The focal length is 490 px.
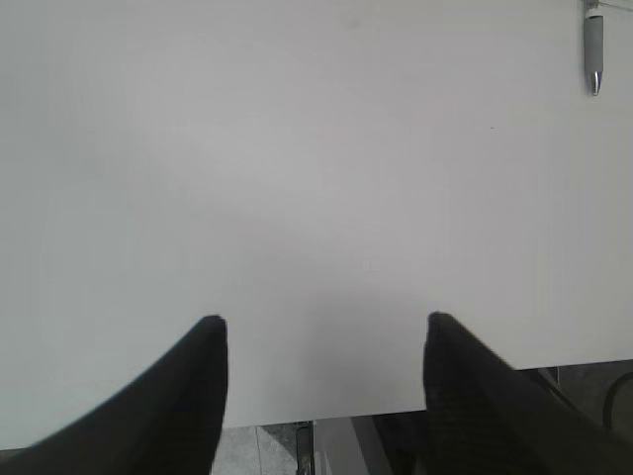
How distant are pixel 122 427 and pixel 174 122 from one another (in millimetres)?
296

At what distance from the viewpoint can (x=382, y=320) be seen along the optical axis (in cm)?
36.2

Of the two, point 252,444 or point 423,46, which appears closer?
point 423,46

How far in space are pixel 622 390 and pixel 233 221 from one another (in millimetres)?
351

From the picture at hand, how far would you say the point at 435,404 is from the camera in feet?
0.36

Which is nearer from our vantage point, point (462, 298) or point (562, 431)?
point (562, 431)

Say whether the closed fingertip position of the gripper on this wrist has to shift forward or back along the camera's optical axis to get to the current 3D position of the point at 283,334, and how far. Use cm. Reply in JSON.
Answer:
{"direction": "forward", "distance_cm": 23.7}

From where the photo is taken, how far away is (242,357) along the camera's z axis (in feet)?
1.17

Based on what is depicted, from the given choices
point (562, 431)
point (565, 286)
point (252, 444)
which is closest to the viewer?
point (562, 431)

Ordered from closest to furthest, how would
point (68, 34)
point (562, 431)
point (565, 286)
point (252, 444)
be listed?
point (562, 431) < point (68, 34) < point (565, 286) < point (252, 444)

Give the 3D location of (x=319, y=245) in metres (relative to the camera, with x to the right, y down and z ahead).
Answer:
(0.002, 0.018, 0.355)

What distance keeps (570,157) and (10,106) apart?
39.9 centimetres

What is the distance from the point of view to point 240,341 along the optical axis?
0.36 meters

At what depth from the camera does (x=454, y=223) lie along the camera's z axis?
14.22 inches

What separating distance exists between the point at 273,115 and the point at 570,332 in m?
0.28

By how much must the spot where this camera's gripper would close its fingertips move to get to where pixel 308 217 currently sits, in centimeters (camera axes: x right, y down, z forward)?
(-0.9, -3.5, 23.3)

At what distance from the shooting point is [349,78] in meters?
0.35

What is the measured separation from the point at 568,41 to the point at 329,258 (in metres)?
0.23

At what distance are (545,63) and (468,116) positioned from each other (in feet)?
0.22

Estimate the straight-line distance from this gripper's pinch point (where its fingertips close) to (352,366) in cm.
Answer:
25.6

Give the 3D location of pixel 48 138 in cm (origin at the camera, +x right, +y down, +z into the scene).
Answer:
(-18.4, -5.7, 33.7)

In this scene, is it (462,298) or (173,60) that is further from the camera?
(462,298)

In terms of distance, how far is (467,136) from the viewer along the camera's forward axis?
35.7 cm

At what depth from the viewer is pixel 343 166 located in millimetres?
352

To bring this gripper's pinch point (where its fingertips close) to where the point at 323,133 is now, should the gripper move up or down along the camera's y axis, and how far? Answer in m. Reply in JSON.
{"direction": "up", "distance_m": 0.095}

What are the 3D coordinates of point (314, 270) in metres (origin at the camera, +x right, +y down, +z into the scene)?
(-0.002, 0.036, 0.356)

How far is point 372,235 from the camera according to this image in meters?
0.36
